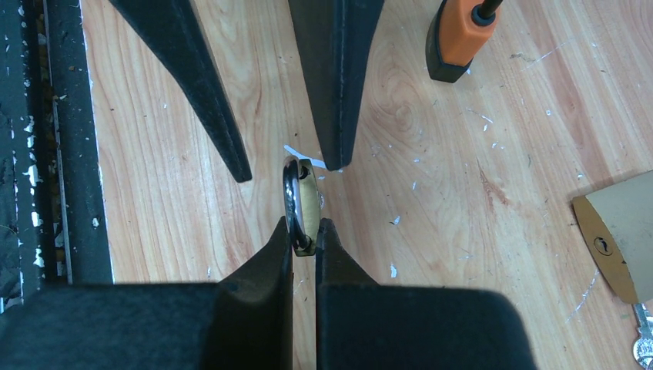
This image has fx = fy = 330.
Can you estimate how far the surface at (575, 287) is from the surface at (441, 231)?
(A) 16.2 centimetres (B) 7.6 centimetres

B

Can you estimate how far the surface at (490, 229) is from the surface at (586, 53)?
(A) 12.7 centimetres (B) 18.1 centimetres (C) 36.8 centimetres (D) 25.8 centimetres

A

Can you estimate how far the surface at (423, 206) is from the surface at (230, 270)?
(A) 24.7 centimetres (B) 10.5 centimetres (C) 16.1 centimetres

B

